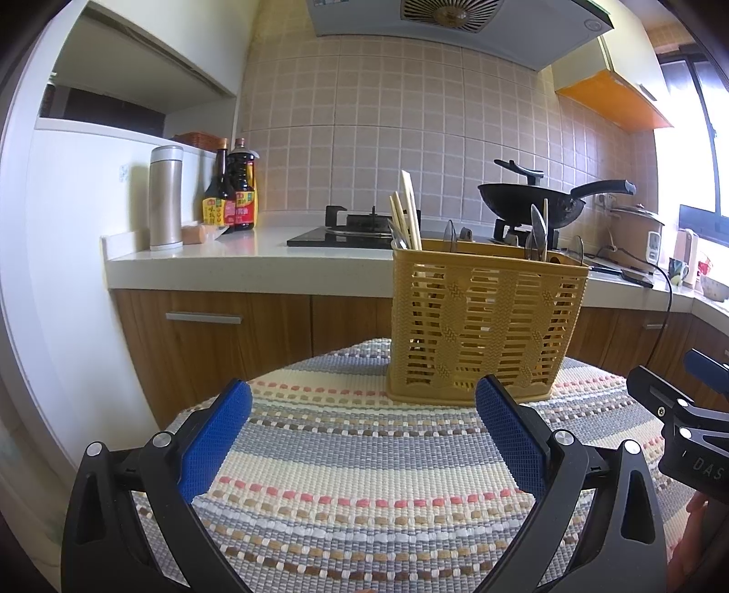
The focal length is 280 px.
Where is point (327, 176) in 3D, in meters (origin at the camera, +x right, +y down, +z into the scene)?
(-0.124, -0.417, 0.858)

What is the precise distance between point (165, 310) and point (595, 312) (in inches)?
29.69

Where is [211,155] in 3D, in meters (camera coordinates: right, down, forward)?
(-0.465, -0.443, 0.670)

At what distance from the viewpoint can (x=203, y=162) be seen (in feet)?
2.095

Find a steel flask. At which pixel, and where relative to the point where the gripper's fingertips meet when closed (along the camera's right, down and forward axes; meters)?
(165, 199), offset (-0.368, -0.225, 0.266)

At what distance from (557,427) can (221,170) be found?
0.858m

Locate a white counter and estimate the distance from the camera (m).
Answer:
(228, 256), 0.345 m

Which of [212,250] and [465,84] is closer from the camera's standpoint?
[212,250]

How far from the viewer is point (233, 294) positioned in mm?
366

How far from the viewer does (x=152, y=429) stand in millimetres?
454

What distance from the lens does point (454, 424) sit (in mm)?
224

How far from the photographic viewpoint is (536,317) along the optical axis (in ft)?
0.691

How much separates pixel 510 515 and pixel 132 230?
2.268ft

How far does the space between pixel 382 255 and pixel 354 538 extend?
32.3cm

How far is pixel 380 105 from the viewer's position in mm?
776

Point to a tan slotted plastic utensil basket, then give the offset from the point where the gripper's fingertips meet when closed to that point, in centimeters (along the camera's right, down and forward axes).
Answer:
(485,326), offset (10.2, -1.4, 8.9)

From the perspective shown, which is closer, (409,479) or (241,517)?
(241,517)

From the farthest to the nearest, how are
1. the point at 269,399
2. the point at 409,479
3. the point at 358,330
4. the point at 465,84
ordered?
the point at 465,84 > the point at 358,330 > the point at 269,399 > the point at 409,479

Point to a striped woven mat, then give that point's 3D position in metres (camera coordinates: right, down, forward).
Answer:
[365, 479], at (0.000, 0.128, 0.174)

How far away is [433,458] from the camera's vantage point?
0.190 meters

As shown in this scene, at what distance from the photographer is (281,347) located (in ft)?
1.315
